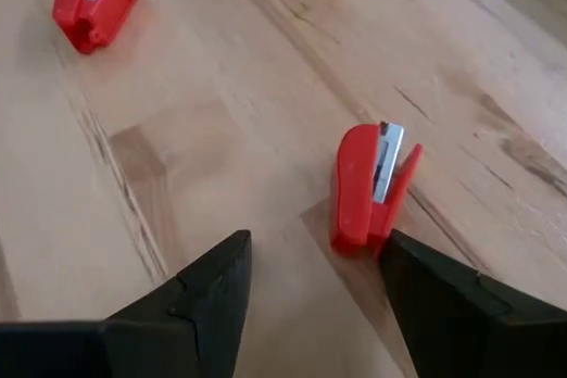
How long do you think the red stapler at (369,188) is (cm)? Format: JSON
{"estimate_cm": 4.4}
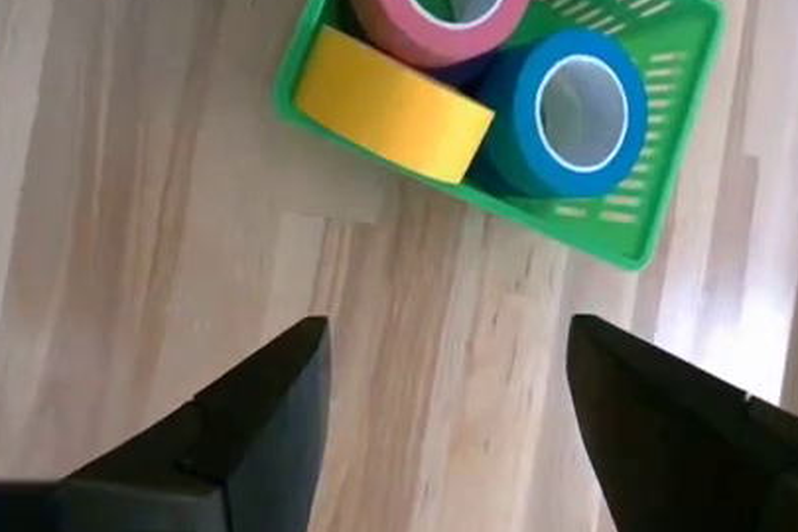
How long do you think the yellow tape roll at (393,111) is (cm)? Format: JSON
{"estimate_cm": 5.4}
